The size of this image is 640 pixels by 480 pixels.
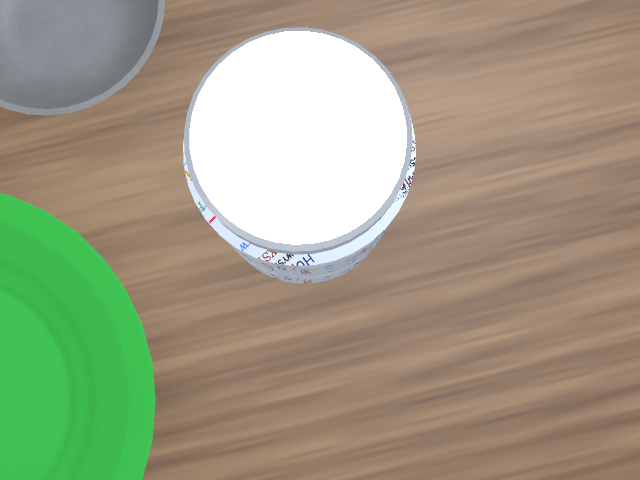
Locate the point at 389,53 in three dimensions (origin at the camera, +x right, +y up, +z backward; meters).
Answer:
(0.034, 0.091, -0.407)

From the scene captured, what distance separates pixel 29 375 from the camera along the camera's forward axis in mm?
386

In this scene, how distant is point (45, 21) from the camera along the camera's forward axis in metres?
0.40

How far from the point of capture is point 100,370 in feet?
1.24

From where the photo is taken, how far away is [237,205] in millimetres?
264

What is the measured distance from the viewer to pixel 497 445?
387 millimetres

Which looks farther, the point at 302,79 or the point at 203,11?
the point at 203,11

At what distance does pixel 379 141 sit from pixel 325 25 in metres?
0.16

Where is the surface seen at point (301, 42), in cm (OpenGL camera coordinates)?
(-0.6, 6.4, -27.0)

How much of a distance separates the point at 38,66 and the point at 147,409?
0.566 ft

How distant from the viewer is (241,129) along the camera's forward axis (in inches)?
10.51

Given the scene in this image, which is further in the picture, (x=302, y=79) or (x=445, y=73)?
(x=445, y=73)

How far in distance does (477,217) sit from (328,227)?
0.15 m

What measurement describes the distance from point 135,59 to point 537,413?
0.816ft

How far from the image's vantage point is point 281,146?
26.6 centimetres

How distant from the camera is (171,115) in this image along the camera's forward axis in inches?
15.87

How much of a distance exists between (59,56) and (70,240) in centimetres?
9.3

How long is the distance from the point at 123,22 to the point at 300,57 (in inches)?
6.59

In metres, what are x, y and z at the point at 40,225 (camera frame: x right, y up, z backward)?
(-0.127, 0.007, -0.379)

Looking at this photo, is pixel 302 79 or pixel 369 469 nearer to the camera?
pixel 302 79

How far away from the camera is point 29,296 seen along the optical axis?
388 millimetres
